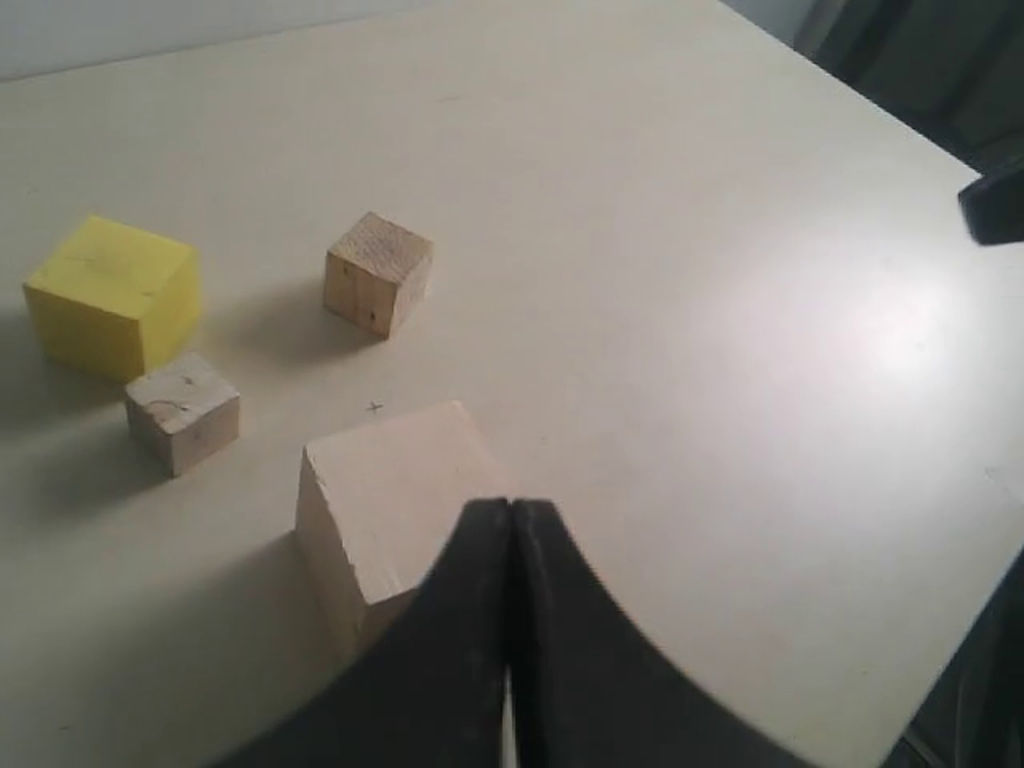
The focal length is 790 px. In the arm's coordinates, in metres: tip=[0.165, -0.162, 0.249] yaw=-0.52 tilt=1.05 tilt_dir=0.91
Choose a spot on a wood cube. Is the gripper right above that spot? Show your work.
Wood cube: at (378, 264)
Spot straight below the gripper: below the picture
Error right in the picture ≈ -0.026 m
Error up in the picture ≈ 0.285 m
Picture right, in the arm's axes = (cos(yaw), sin(yaw)) = (cos(-0.52), sin(-0.52)) = (0.868, -0.497)
Picture up, in the arm's axes = (-sin(yaw), cos(yaw)) = (0.497, 0.868)
Move = error right × picture right + error up × picture up = -0.026 × (0.868, -0.497) + 0.285 × (0.497, 0.868) = (0.119, 0.260) m
New position = tip + move = (0.165, -0.162) + (0.119, 0.260) = (0.284, 0.098) m
Length of the move = √(0.119² + 0.260²) = 0.286 m
Lined up (within 0.02 m)? 0.286 ≥ 0.02, so no
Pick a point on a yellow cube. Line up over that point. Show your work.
Yellow cube: at (112, 300)
Spot straight below the gripper: below the picture
Error right in the picture ≈ -0.152 m
Error up in the picture ≈ 0.216 m
Picture right, in the arm's axes = (cos(yaw), sin(yaw)) = (cos(-0.52), sin(-0.52)) = (0.868, -0.497)
Picture up, in the arm's axes = (-sin(yaw), cos(yaw)) = (0.497, 0.868)
Move = error right × picture right + error up × picture up = -0.152 × (0.868, -0.497) + 0.216 × (0.497, 0.868) = (-0.025, 0.263) m
New position = tip + move = (0.165, -0.162) + (-0.025, 0.263) = (0.140, 0.101) m
Length of the move = √((-0.025)² + 0.263²) = 0.264 m
Lined up before the move (within 0.02 m)? 0.264 ≥ 0.02, so no
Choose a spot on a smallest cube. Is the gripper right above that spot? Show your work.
Smallest cube: at (183, 407)
Spot straight below the gripper: below the picture
Error right in the picture ≈ -0.109 m
Error up in the picture ≈ 0.172 m
Picture right, in the arm's axes = (cos(yaw), sin(yaw)) = (cos(-0.52), sin(-0.52)) = (0.868, -0.497)
Picture up, in the arm's axes = (-sin(yaw), cos(yaw)) = (0.497, 0.868)
Move = error right × picture right + error up × picture up = -0.109 × (0.868, -0.497) + 0.172 × (0.497, 0.868) = (-0.009, 0.203) m
New position = tip + move = (0.165, -0.162) + (-0.009, 0.203) = (0.156, 0.041) m
Length of the move = √((-0.009)² + 0.203²) = 0.203 m
Lined up (within 0.02 m)? 0.203 ≥ 0.02, so no
